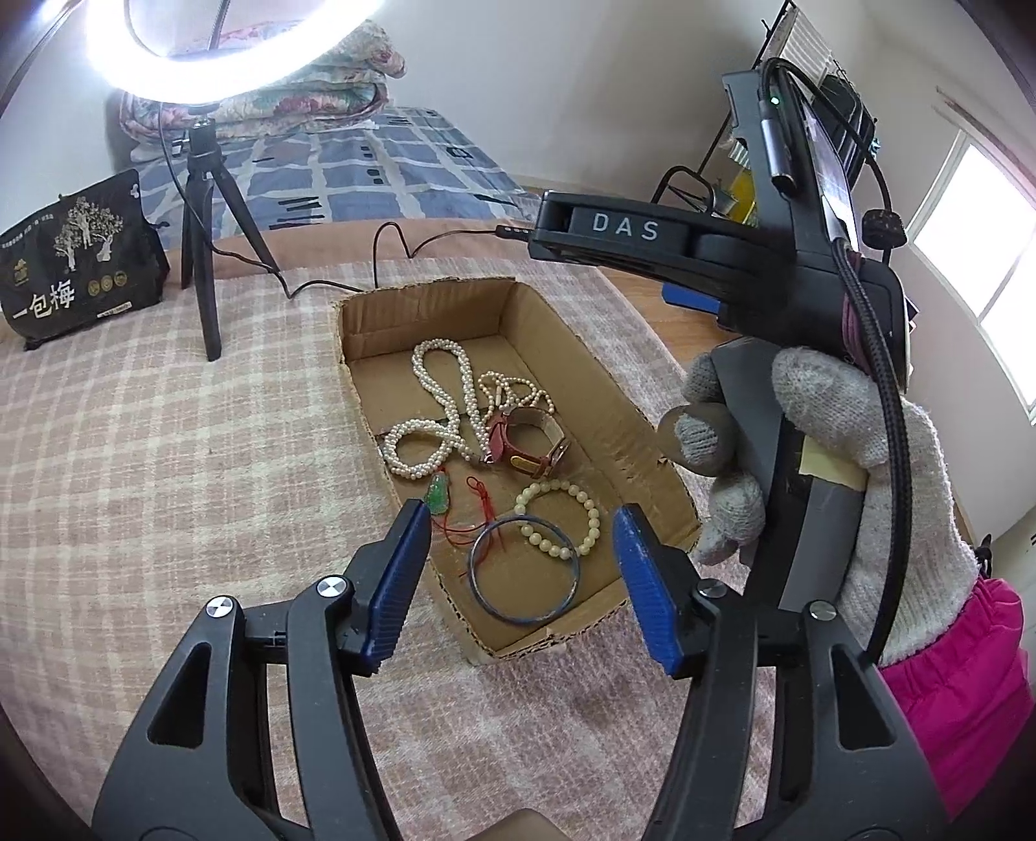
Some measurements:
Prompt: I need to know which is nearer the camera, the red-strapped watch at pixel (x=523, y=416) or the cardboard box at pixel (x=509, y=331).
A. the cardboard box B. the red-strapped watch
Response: B

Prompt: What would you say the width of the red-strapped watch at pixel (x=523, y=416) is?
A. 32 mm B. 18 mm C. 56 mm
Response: C

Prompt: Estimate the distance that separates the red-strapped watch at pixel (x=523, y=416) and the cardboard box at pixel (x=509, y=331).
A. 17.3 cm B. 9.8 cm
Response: B

